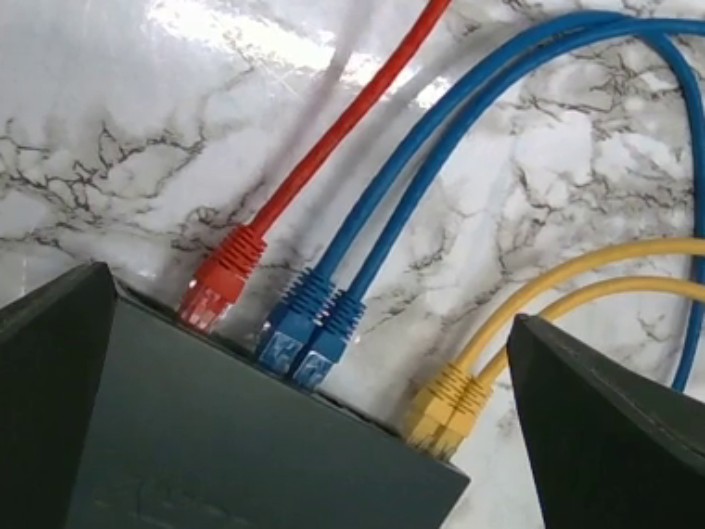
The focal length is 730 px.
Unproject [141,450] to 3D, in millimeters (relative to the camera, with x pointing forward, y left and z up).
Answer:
(209, 61, -53)

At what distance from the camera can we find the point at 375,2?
0.23 metres

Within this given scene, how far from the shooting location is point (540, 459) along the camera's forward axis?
12.9cm

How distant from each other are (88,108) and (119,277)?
0.05m

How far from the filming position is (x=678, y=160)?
1.074ft

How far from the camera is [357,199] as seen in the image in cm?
25.0

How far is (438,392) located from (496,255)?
0.194 ft

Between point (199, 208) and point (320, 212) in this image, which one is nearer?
point (199, 208)

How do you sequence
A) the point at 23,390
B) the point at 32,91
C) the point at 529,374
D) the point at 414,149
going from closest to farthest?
the point at 23,390 → the point at 529,374 → the point at 32,91 → the point at 414,149

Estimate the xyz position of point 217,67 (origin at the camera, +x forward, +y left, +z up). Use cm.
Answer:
(21.2, 4.0, 5.8)

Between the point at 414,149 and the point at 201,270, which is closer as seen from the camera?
the point at 201,270

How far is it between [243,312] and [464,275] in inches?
3.59

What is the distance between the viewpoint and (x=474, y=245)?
11.11 inches

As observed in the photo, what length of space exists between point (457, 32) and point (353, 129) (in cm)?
5.1

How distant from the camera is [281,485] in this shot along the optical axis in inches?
9.35

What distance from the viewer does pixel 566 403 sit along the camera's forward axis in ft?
0.37

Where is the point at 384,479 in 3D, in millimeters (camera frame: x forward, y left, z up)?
(259, -11, -76)

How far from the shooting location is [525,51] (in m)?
0.26

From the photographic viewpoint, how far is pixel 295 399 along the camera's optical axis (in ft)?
0.76

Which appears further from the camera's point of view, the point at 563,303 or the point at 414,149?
the point at 563,303

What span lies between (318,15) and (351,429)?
13.5cm

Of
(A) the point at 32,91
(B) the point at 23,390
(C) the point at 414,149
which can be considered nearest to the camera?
(B) the point at 23,390

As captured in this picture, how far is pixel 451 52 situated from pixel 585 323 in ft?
0.47
